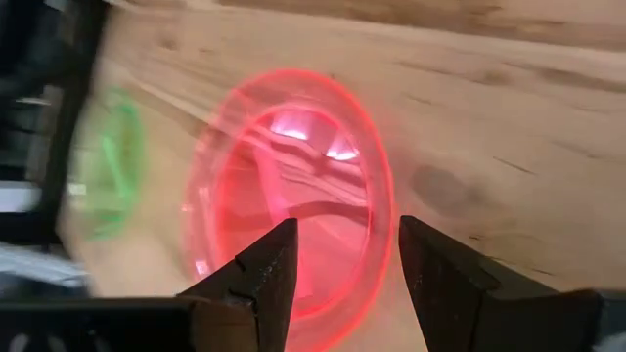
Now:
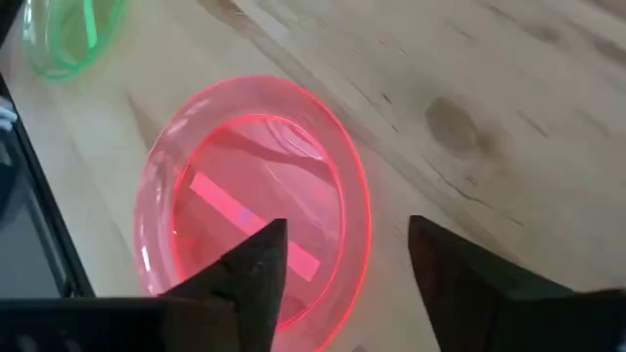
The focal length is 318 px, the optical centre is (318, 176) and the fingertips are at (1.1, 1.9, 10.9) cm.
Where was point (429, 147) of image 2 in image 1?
[428, 214]
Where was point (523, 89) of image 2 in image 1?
[491, 134]
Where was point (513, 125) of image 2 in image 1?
[495, 171]
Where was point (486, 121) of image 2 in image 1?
[469, 174]
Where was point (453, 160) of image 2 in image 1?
[452, 221]
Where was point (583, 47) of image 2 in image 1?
[530, 79]
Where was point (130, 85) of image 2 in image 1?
[159, 219]
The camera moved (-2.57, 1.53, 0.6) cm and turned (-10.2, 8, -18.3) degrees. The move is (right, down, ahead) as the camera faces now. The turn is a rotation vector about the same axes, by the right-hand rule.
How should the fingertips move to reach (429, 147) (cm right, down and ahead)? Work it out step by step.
In image 1: (428, 214)
Lens distortion: small
Without the rotation = (428, 214) rotated by (10.2, -8, 18.3) degrees = (372, 182)
Shift in x = 372 - 429 = -57 px
Pixels from centre = 372 - 318 = 54 px
Depth = (focal length × move right - pixels from centre × move ahead) / shift = (318 × (-2.57) - 54 × 0.6) / (-57) = (-817.26 - 32.4) / (-57) = -849.66 / (-57) = 14.9 cm
Right of the camera = (x - centre x) × depth / focal length = (429 - 318) × 14.9 / 318 = 5.2 cm
Down from the camera = (y - centre y) × depth / focal length = (147 - 176) × 14.9 / 318 = -1.4 cm
Offset = (right, down, depth) - fingertips = (5.2, -1.4, 14.9) - (1.1, 1.9, 10.9) = (4.1, -3.3, 4.0) cm
Is that point where the fingertips would close? no
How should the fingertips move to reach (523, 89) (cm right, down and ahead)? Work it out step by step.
In image 1: (491, 134)
Lens distortion: small
Without the rotation = (491, 134) rotated by (10.2, -8, 18.3) degrees = (454, 128)
Shift in x = 454 - 523 = -69 px
Pixels from centre = 454 - 318 = 136 px
Depth = (focal length × move right - pixels from centre × move ahead) / shift = (318 × (-2.57) - 136 × 0.6) / (-69) = (-817.26 - 81.6) / (-69) = -898.86 / (-69) = 13.0 cm
Right of the camera = (x - centre x) × depth / focal length = (523 - 318) × 13.0 / 318 = 8.4 cm
Down from the camera = (y - centre y) × depth / focal length = (89 - 176) × 13.0 / 318 = -3.6 cm
Offset = (right, down, depth) - fingertips = (8.4, -3.6, 13.0) - (1.1, 1.9, 10.9) = (7.3, -5.5, 2.1) cm
Is that point where the fingertips would close? no
